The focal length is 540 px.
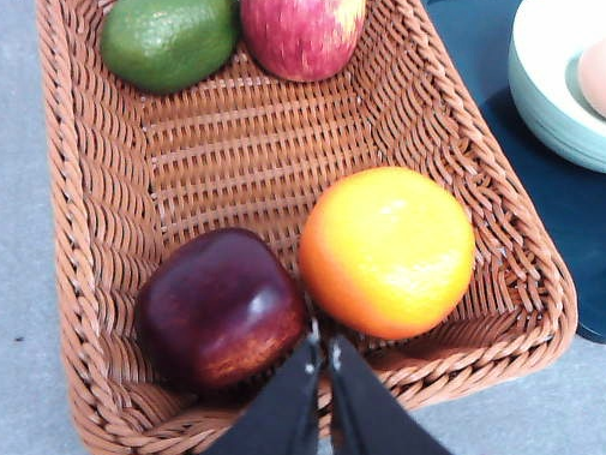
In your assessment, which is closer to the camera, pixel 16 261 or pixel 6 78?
pixel 16 261

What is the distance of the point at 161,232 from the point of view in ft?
0.924

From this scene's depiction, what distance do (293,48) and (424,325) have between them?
0.165 m

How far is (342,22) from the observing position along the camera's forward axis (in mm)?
290

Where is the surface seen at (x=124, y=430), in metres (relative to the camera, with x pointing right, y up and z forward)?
(-0.059, -0.067, 0.185)

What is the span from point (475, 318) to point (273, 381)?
0.166 meters

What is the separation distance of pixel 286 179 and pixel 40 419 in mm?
162

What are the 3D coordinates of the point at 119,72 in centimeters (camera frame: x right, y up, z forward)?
(-9.8, 8.3, 29.7)

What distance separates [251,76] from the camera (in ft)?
1.106

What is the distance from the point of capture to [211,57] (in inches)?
12.10

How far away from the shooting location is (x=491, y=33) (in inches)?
14.93

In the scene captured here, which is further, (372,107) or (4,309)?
(372,107)

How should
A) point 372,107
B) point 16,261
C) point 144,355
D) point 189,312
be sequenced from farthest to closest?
point 372,107 > point 16,261 > point 144,355 > point 189,312

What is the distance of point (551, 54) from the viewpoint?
13.65 inches

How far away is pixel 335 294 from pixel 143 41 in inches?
6.56

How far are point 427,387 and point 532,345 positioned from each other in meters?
0.044

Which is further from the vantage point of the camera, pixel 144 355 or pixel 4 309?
pixel 4 309

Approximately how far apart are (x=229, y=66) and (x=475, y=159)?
0.550 ft

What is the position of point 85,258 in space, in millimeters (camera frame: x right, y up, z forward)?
(-83, -12, 215)

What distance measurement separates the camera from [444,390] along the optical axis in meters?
0.198

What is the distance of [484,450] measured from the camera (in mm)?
247

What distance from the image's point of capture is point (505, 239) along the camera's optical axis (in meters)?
0.237

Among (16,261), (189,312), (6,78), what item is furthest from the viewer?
(6,78)
